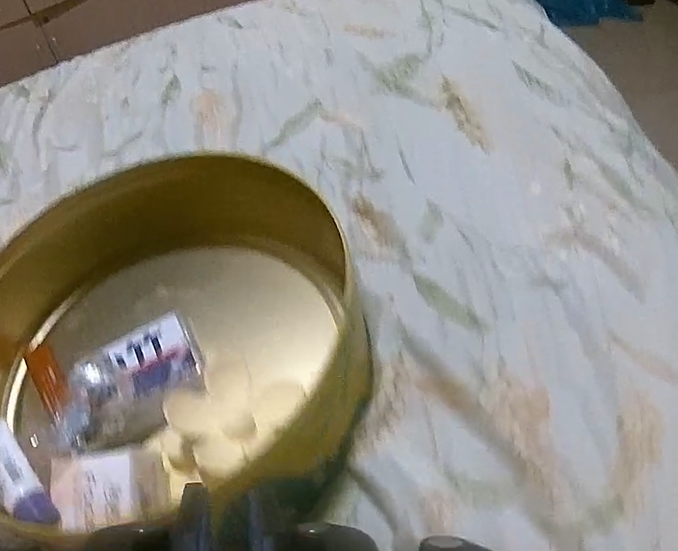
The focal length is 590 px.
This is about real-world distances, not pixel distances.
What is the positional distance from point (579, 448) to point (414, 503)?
3.68 inches

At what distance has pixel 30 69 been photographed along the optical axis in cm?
193.7

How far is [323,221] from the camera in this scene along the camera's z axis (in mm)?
365

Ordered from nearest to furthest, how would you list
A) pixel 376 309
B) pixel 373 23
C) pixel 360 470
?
pixel 360 470, pixel 376 309, pixel 373 23

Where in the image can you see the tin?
[145, 238]

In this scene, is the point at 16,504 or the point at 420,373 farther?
the point at 420,373

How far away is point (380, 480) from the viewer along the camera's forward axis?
0.986 ft

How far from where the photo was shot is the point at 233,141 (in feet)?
1.852

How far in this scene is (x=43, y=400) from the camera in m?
0.379

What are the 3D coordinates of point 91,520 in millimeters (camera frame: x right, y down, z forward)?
(-127, 127, 274)

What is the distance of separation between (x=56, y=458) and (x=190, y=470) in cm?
9.2

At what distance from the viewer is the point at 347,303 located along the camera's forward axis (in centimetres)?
29.8

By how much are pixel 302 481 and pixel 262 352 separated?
11.2 centimetres

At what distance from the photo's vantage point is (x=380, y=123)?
0.528 m

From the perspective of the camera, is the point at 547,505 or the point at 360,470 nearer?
the point at 547,505

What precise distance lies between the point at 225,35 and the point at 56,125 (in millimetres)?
242

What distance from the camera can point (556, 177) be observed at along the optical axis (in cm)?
44.1

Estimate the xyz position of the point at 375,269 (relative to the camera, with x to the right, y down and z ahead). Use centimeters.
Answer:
(2.5, -0.5, 40.7)
